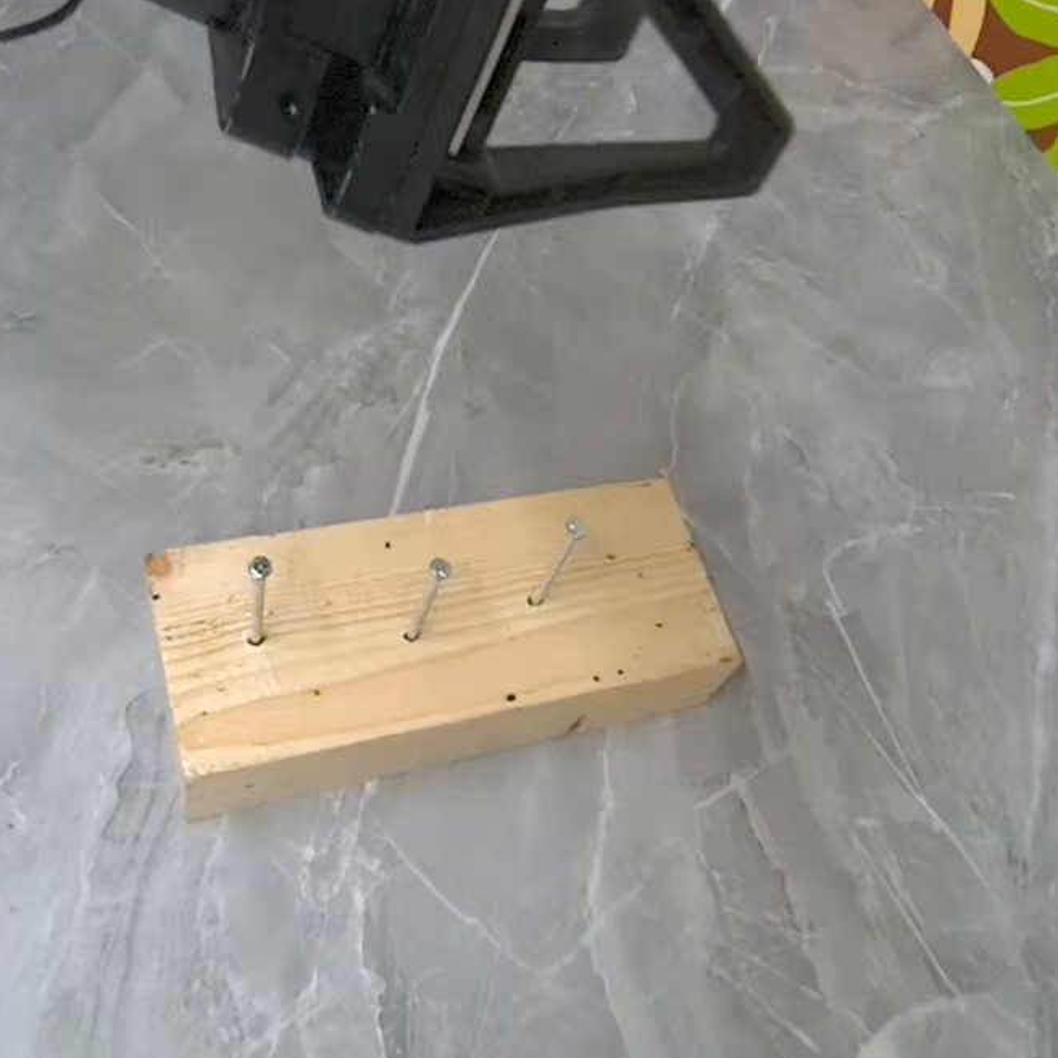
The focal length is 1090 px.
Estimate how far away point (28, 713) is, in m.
0.38
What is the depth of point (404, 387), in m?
0.47
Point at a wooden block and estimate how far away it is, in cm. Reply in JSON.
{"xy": [324, 708], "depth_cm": 35.5}
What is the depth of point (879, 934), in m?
0.40
